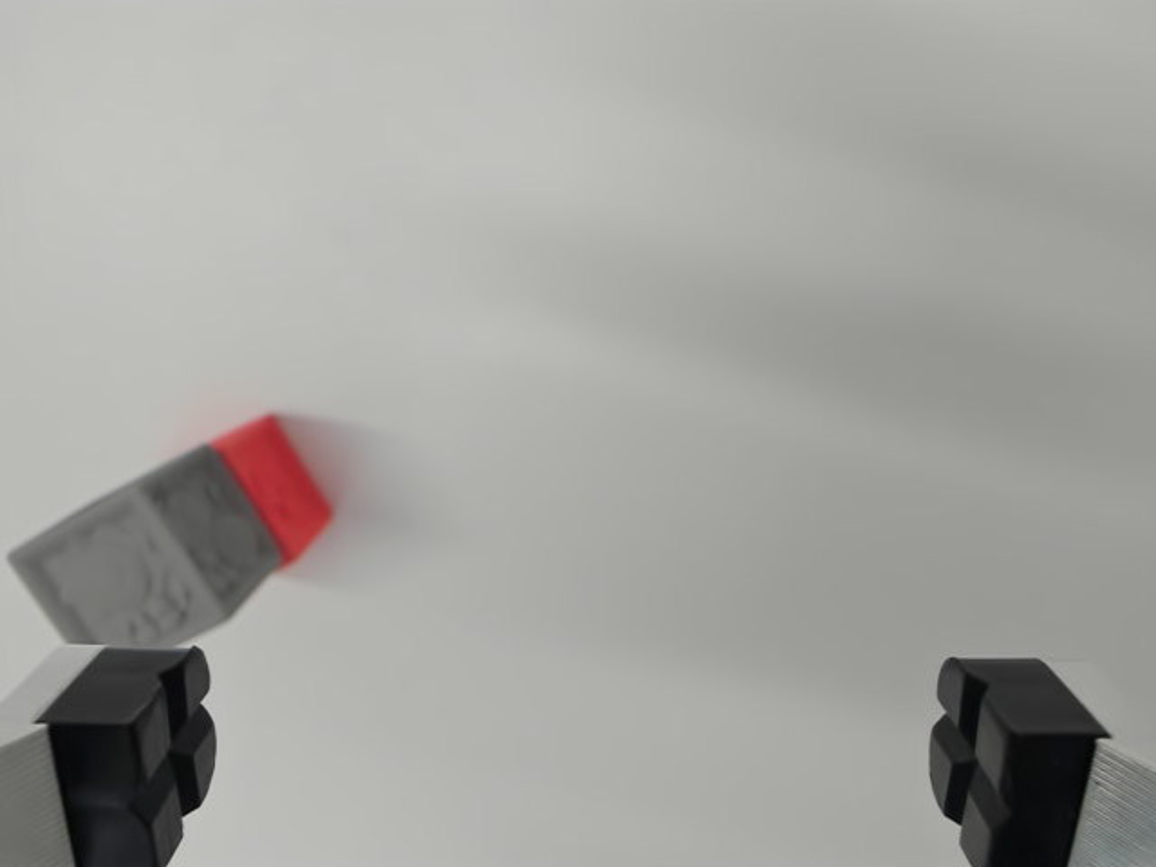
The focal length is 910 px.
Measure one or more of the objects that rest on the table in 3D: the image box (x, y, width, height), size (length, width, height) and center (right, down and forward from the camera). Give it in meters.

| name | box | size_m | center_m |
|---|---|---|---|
| gray and red block | [9, 415, 322, 232] | [0.062, 0.054, 0.106] | [-0.147, 0.035, 0.355] |

